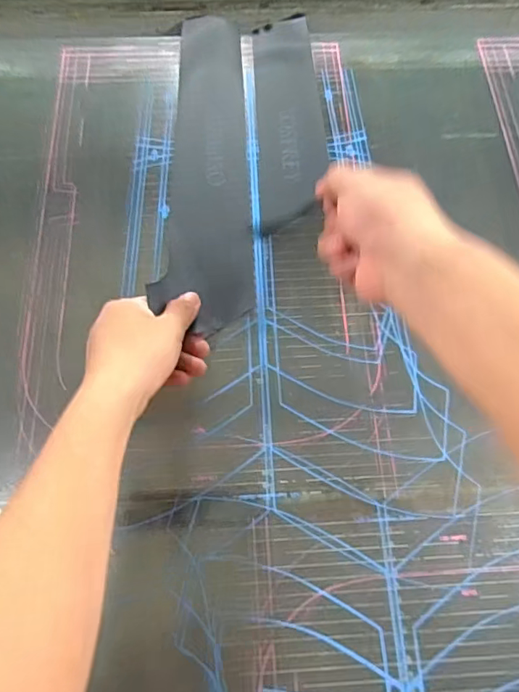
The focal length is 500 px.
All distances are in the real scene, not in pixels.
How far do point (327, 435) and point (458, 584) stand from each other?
14.8cm

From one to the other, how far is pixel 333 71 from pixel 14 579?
58.7 centimetres

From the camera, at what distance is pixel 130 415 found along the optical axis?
0.34 metres

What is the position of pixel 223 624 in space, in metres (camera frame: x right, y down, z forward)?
(-0.027, 0.206, 0.368)

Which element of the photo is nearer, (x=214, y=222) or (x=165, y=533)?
(x=165, y=533)

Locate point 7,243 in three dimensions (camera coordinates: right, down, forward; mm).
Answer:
(-246, -100, 486)

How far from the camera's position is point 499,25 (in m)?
0.63

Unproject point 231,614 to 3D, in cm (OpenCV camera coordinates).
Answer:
(-2.1, 20.0, 37.1)

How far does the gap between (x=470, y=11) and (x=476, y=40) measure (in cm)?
5.3

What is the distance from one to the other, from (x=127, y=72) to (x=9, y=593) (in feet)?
1.83

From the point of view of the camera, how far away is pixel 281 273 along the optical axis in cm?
47.9

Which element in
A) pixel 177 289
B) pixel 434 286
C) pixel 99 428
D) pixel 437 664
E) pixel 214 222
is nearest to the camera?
pixel 434 286

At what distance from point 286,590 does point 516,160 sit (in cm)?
48.5

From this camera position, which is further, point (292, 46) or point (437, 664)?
point (292, 46)

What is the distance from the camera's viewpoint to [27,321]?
1.503 feet

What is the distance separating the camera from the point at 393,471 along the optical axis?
41.1cm

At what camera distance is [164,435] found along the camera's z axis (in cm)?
41.3

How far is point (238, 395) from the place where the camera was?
1.422 ft

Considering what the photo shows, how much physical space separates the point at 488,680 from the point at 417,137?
505mm

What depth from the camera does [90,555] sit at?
272 millimetres

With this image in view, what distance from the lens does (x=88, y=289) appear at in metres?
0.48

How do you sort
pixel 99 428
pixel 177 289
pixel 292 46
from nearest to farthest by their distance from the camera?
1. pixel 99 428
2. pixel 177 289
3. pixel 292 46
